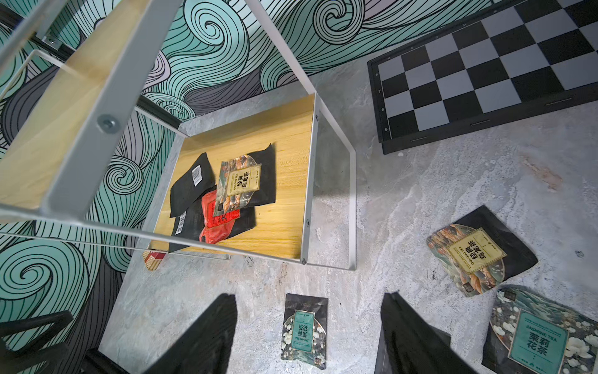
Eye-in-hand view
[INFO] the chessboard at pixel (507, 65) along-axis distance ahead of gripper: 26.7 cm
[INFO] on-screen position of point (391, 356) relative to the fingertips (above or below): below
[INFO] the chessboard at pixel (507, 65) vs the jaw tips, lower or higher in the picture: higher
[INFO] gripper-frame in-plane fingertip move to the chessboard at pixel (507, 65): 27.8 cm to the right, 9.6 cm up
